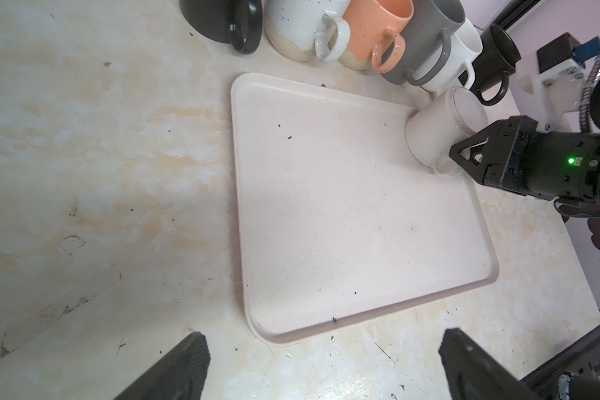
<question>To separate the orange speckled mug at (x=380, y=11) from the black mug at (x=223, y=14) by inserting the gripper between them, on which side of the orange speckled mug at (x=380, y=11) does it enter in the image, right or left?</question>
<answer>left</answer>
<question>If the black mug at (x=223, y=14) were shoved straight away from the orange speckled mug at (x=380, y=11), which way would it slide in the camera's view, right or left?</question>
<answer>left</answer>
